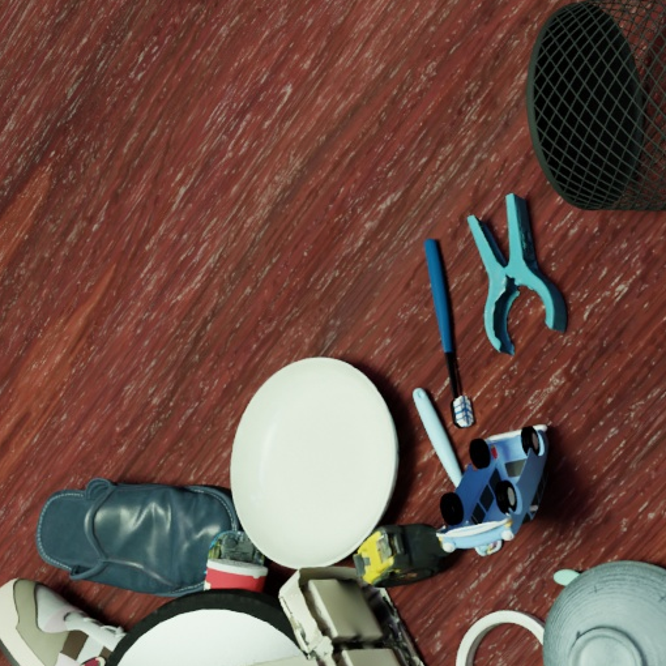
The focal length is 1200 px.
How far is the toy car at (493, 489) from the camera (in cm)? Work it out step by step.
Opposite edges: (494, 435), (494, 552)
Actual span parallel to the image plane ≈ 8.6 cm
Span in pixels = 552 − 435 = 117 px
Depth = focal length × actual span ÷ span in pixels = 1200 × 8.6 ÷ 117 = 88.2 cm
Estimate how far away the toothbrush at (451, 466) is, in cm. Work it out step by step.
Opposite edges: (412, 392), (504, 541)
Actual span parallel to the image plane ≈ 14.1 cm
Span in pixels = √((504 − 412)² + (541 − 392)²) = 175 px
Depth = focal length × actual span ÷ span in pixels = 1200 × 14.1 ÷ 175 = 96.7 cm
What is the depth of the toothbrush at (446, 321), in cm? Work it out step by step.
Opposite edges: (432, 238), (465, 428)
Actual span parallel to the image plane ≈ 15.9 cm
Span in pixels = √((465 − 432)² + (428 − 238)²) = 193 px
Depth = focal length × actual span ÷ span in pixels = 1200 × 15.9 ÷ 193 = 98.9 cm
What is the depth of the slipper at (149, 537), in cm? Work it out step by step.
Opposite edges: (40, 515), (240, 527)
Actual span parallel to the image plane ≈ 18.9 cm
Span in pixels = √((240 − 40)² + (527 − 515)²) = 200 px
Depth = focal length × actual span ÷ span in pixels = 1200 × 18.9 ÷ 200 = 113.4 cm
